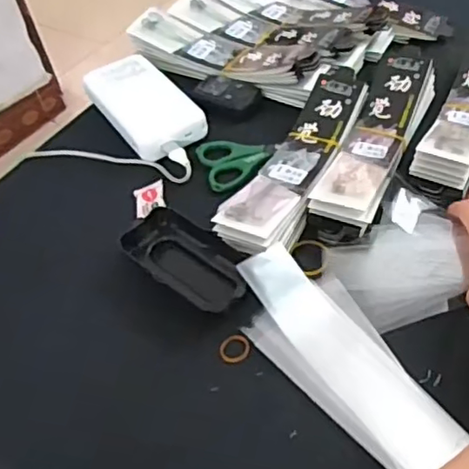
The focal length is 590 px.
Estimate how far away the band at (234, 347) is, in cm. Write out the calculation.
Opposite edges: (218, 349), (251, 349)
Real size ≈ 2.3 cm
Apparent size = 251 − 218 = 33 px
Distance = focal length × real size ÷ apparent size = 590 × 2.3 ÷ 33 = 41.1 cm
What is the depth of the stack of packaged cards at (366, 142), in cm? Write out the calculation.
Opposite edges: (418, 52), (334, 220)
Real size ≈ 16.6 cm
Apparent size = √((418 − 334)² + (220 − 52)²) = 188 px
Distance = focal length × real size ÷ apparent size = 590 × 16.6 ÷ 188 = 52.1 cm
